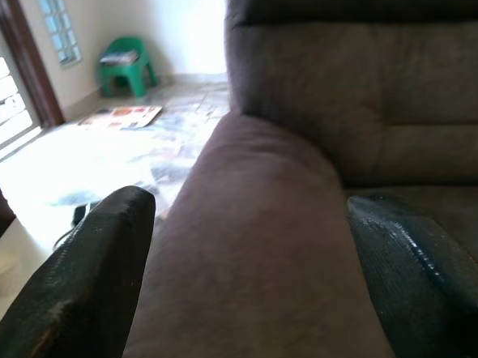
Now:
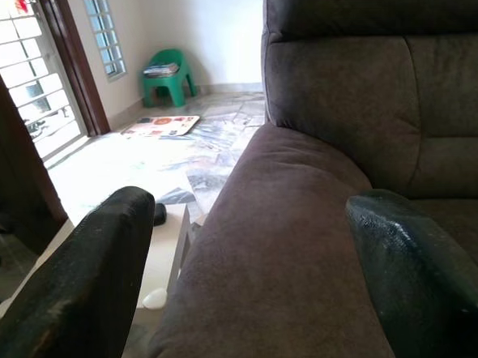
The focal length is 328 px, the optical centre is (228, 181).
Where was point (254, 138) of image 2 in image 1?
[219, 126]
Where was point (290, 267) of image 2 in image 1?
[260, 262]
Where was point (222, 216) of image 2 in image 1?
[185, 209]
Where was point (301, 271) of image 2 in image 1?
[272, 266]
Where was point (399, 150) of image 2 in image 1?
[363, 138]
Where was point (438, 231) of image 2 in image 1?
on the gripper
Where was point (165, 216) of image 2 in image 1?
hidden
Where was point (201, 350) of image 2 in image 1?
out of view
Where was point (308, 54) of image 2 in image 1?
[272, 39]
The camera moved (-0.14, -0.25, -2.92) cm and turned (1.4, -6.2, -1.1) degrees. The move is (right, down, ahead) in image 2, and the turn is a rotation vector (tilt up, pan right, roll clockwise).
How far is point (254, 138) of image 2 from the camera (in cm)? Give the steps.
Match in image 1: (219, 126)
Lens distortion: small
Without the rotation = (219, 126) rotated by (-1.4, 6.2, 1.1) degrees = (256, 134)
Parallax in y = 134 - 138 = -4 px, too small to triangulate
Depth by eye ≈ 72.2 cm
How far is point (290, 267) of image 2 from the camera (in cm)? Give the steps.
Match in image 1: (260, 262)
Lens distortion: small
Without the rotation = (260, 262) rotated by (-1.4, 6.2, 1.1) degrees = (295, 273)
Parallax in y = 273 - 267 = 6 px, too small to triangulate
Depth by eye ≈ 35.3 cm
